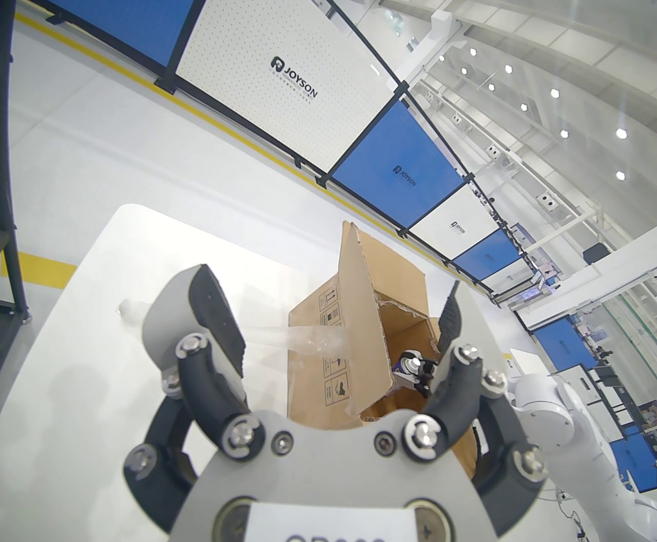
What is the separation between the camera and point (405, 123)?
7.338 feet

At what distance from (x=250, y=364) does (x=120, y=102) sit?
5.940 feet

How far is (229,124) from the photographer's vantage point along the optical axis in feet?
6.56

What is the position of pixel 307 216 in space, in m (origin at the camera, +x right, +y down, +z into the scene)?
(-0.226, -0.453, 2.034)

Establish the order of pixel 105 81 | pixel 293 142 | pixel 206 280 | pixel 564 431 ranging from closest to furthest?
pixel 206 280, pixel 564 431, pixel 105 81, pixel 293 142

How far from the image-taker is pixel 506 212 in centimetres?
567.6

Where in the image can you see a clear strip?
(308, 339)

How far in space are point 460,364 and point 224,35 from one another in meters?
2.30

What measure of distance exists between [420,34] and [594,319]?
23.114ft

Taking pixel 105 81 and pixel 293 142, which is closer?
pixel 105 81

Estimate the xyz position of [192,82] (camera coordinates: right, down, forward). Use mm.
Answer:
(-1048, -1377, 1710)

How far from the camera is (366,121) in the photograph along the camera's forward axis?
2159 millimetres

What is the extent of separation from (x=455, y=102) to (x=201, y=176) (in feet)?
22.05

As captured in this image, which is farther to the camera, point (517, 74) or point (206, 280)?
point (517, 74)

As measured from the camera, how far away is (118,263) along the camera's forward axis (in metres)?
0.35

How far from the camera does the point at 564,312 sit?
4.63 metres

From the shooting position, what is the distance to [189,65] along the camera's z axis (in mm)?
1627

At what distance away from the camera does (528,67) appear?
448.3cm
